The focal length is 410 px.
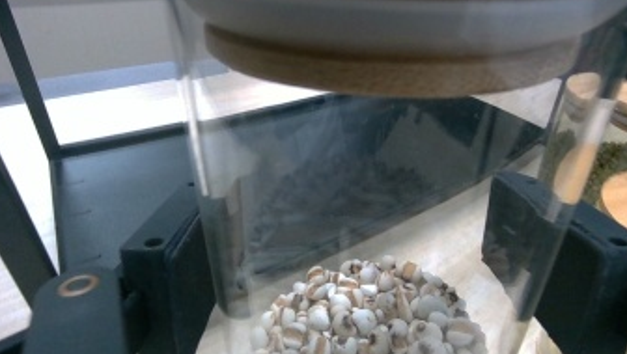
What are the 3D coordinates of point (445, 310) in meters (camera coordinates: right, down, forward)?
(0.021, 0.022, 0.065)

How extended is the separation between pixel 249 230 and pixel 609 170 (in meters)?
0.260

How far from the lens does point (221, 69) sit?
0.054 m

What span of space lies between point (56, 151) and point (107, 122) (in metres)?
0.089

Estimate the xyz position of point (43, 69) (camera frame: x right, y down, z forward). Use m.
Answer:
(-1.063, -0.425, 1.622)

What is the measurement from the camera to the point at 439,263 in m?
0.061

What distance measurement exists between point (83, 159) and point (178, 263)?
1.061ft

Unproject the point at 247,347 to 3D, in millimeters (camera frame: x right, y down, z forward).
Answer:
(-12, 32, 77)

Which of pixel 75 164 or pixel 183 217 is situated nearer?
pixel 183 217

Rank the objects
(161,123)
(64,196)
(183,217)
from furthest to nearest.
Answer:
1. (161,123)
2. (64,196)
3. (183,217)

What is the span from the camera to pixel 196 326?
0.259 ft

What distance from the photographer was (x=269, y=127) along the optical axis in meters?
0.054

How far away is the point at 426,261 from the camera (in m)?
0.061

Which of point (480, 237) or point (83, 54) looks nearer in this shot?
point (480, 237)

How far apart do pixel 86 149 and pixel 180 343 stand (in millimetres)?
328

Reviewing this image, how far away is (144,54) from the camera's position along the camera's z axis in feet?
5.773

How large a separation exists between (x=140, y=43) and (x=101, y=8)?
18.9cm

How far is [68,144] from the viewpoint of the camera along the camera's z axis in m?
0.350

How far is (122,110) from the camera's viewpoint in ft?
1.478

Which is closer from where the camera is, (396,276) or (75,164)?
(396,276)

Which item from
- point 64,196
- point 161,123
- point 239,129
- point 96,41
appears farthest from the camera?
point 96,41

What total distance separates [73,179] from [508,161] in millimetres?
335

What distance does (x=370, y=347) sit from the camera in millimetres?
68
